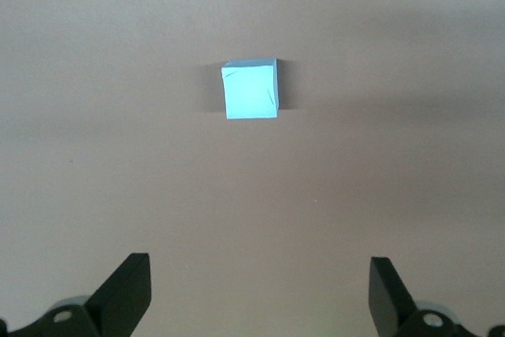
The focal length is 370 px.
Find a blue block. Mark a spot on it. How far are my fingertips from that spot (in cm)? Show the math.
Where the fingertips would meet: at (260, 278), depth ≈ 16.4 cm
Blue block: at (249, 79), depth ≈ 42.0 cm
Forward = object depth − fingertip depth = 42.0 − 16.4 = 25.6 cm
Right of the fingertips ≈ -2.8 cm
Down from the fingertips ≈ -12.7 cm
Total distance = √(forward² + right² + down²) = √(25.6² + (-2.8)² + (-12.7)²) = 28.7 cm
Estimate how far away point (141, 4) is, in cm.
44.9
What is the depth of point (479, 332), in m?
0.608
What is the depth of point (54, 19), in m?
0.457
